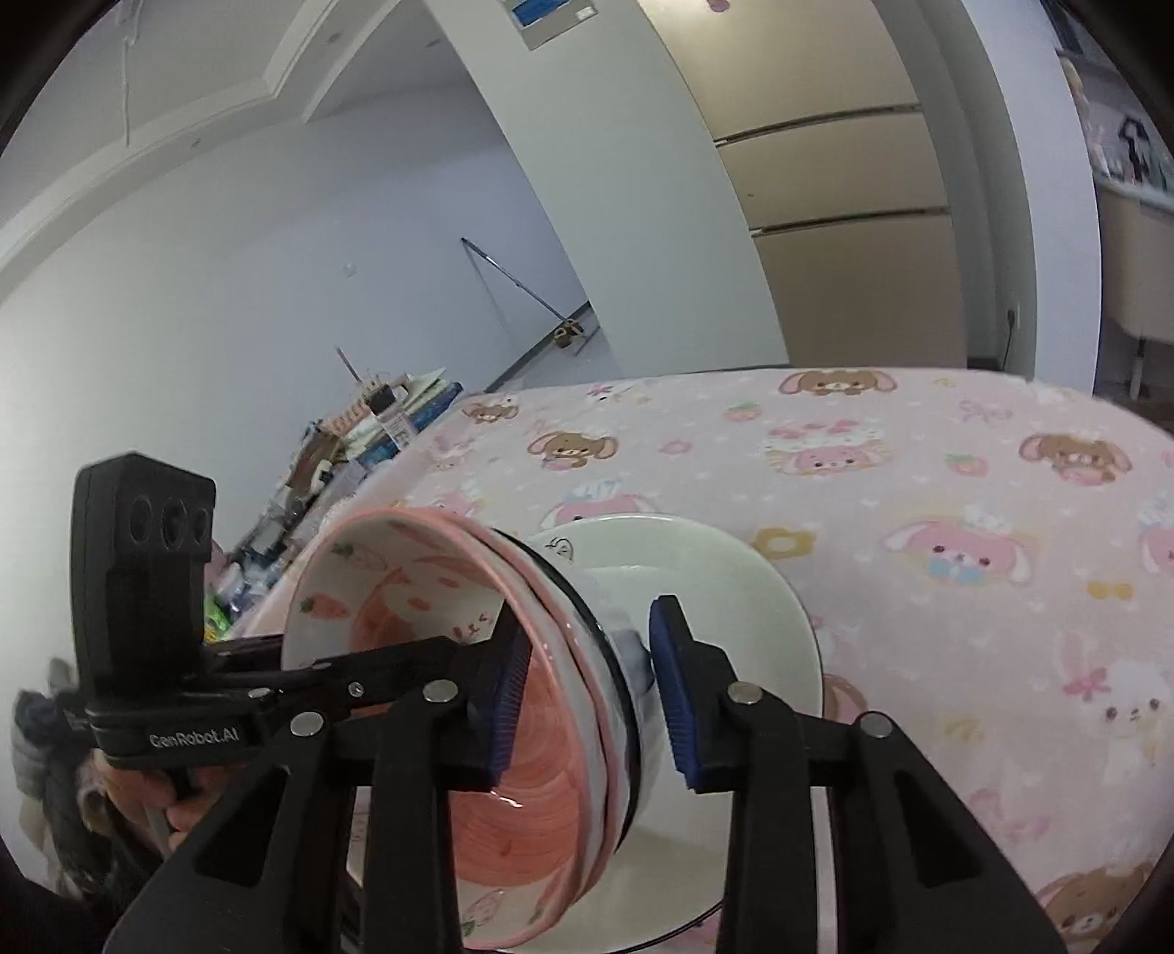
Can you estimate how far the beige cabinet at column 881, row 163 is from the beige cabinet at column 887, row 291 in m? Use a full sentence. Measured point to point, the beige cabinet at column 887, row 291 and the beige cabinet at column 881, row 163 are 0.325 m apart.
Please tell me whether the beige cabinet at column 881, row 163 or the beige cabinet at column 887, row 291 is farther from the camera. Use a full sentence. Comparing how far the beige cabinet at column 881, row 163 and the beige cabinet at column 887, row 291 are from the camera, the farther is the beige cabinet at column 887, row 291.
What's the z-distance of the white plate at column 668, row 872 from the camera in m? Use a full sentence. The depth of the white plate at column 668, row 872 is 0.120 m.
